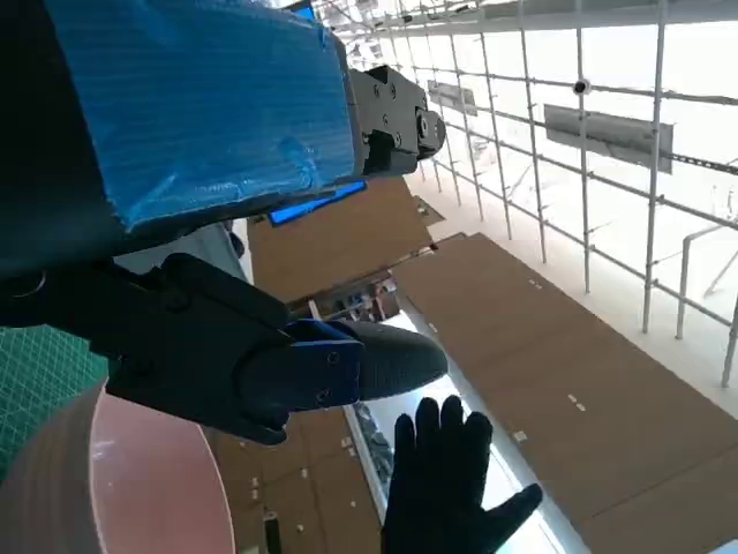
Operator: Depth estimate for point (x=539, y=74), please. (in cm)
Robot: About 354.2 centimetres
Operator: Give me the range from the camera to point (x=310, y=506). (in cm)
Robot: About 223.7 centimetres
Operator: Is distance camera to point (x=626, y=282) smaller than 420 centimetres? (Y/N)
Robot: Y
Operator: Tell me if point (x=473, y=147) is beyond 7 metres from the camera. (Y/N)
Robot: N
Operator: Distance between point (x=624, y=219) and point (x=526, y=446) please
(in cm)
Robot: About 194.8 centimetres
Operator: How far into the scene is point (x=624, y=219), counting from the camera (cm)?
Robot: About 323.4 centimetres
